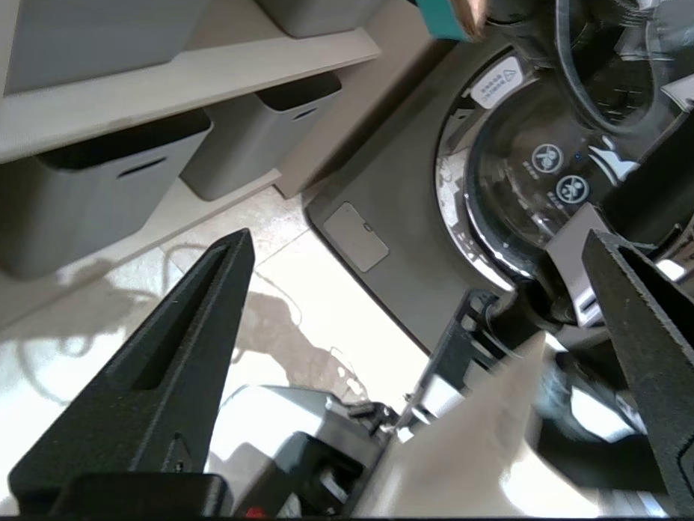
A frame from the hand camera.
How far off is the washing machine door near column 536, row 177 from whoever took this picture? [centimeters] The camera is 88 centimeters from the washing machine door near column 536, row 177.
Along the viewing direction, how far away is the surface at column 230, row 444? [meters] Roughly 0.61 meters from the viewpoint.
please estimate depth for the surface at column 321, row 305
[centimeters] About 118 centimeters from the camera.
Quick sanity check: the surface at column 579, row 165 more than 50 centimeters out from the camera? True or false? True
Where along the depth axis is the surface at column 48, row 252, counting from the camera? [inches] Maybe 28 inches.
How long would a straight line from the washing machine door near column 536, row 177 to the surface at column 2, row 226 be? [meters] My estimate is 0.83 meters.
